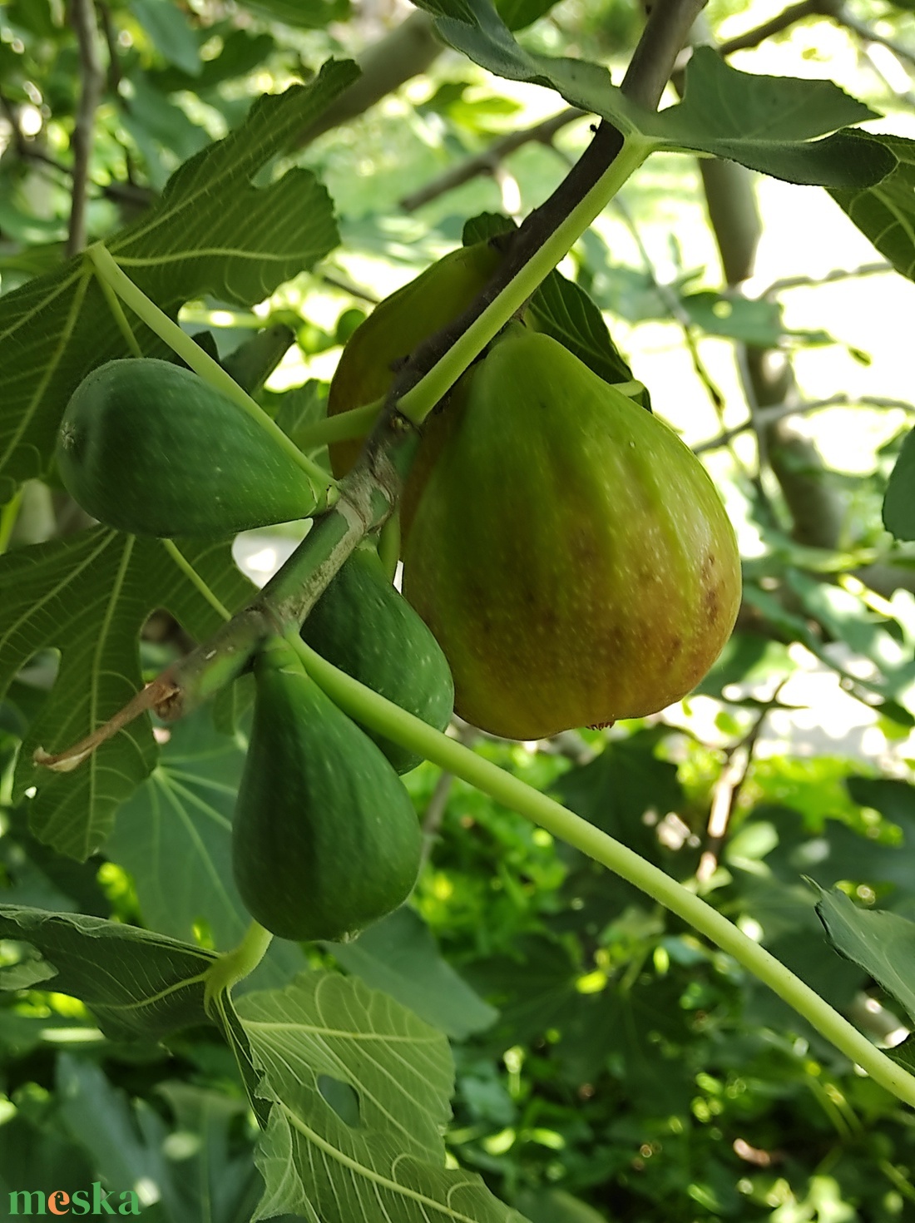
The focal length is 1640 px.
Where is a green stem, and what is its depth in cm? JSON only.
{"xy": [522, 283], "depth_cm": 25.4}
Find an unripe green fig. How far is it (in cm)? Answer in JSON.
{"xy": [566, 548], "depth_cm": 25.6}
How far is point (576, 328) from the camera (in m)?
0.30
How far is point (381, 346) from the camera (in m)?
0.28
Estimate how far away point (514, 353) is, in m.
0.27
